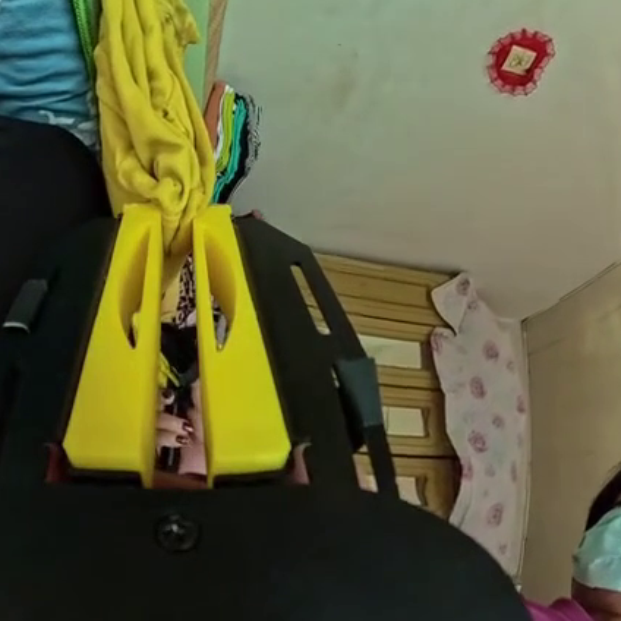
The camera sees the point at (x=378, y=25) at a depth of 1.4 m.
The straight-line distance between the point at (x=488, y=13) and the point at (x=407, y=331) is 1.8 m.
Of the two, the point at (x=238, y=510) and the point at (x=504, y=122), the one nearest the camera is the point at (x=238, y=510).
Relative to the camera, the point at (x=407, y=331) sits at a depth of 2.7 m.
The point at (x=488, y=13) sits 1.3 m from the camera.
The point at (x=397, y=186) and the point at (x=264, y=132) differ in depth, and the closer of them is the point at (x=264, y=132).
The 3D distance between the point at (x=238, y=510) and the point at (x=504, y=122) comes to 2.2 m.
